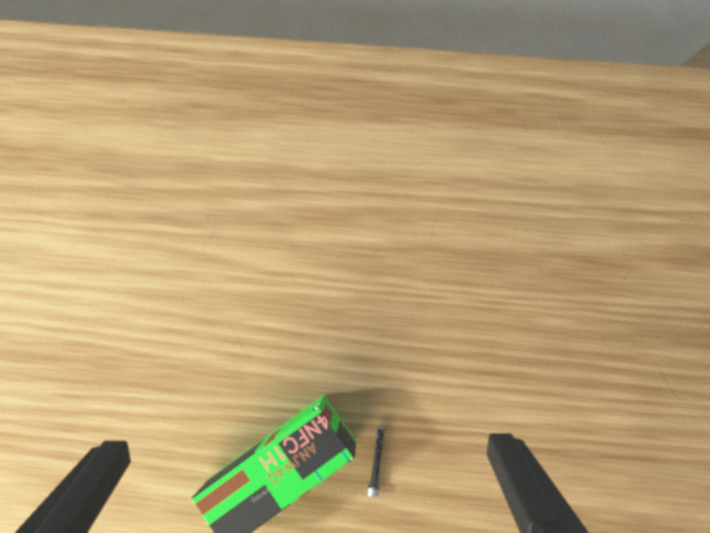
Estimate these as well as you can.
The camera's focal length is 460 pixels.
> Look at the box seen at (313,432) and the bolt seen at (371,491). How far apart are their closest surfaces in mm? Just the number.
9
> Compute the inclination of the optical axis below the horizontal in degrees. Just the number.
85
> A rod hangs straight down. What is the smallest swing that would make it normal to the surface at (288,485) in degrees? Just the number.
0
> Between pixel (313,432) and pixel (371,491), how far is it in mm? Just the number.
47
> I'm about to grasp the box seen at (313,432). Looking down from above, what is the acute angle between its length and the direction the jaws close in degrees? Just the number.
35
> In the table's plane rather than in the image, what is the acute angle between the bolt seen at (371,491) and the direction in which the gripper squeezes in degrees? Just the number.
81
